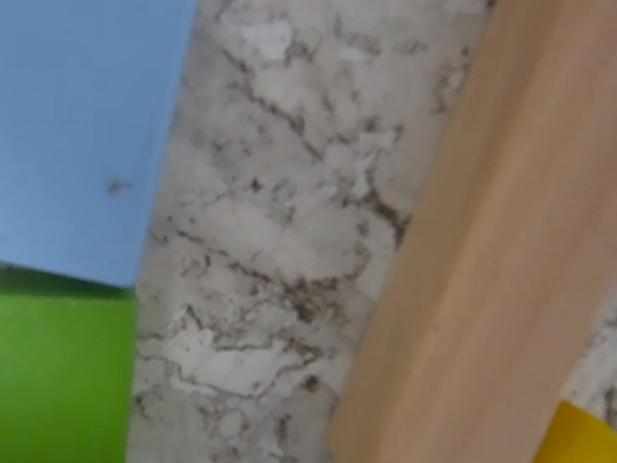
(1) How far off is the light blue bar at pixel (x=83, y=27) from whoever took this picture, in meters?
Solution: The light blue bar at pixel (x=83, y=27) sits about 0.065 m away.
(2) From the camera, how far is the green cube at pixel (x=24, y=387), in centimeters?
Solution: Roughly 6.8 cm.
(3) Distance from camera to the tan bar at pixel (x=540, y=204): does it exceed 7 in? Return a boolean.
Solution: False
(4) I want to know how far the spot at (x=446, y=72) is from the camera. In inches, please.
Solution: Close to 4.1 in.
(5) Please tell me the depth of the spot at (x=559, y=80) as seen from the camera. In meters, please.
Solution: Approximately 0.095 m.
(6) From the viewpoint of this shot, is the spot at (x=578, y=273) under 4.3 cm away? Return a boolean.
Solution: False
